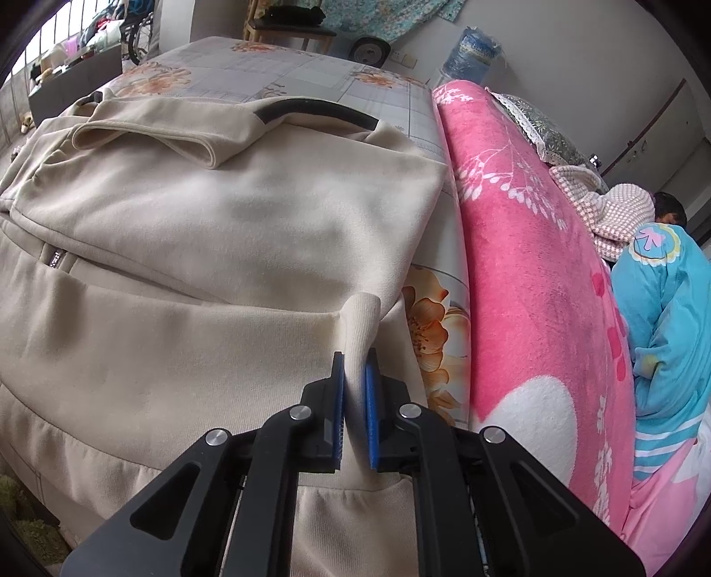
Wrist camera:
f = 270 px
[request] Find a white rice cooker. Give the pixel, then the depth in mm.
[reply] The camera can't see the white rice cooker from here.
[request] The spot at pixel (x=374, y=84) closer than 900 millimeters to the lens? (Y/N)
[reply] Y
